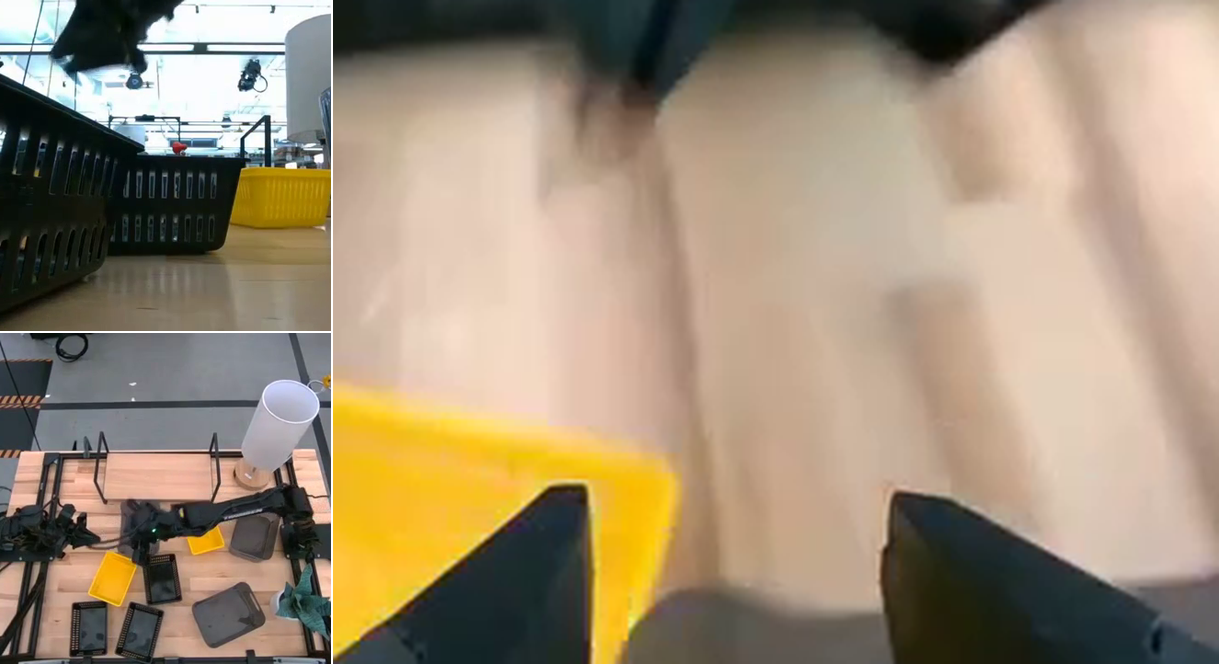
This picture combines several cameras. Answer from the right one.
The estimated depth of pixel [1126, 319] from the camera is 34.2cm.
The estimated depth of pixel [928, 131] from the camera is 37.8cm.
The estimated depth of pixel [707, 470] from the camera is 31.0cm.
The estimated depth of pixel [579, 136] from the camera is 37.3cm.
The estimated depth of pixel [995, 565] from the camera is 8.8cm.
